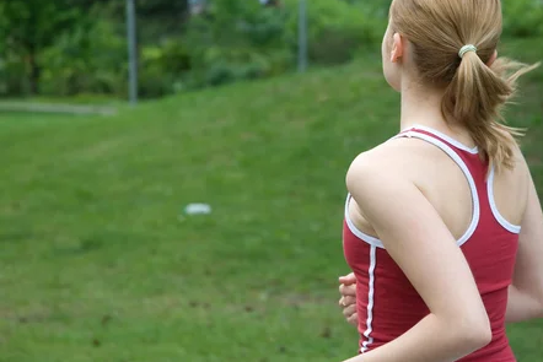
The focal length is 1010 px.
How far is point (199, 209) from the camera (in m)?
12.570
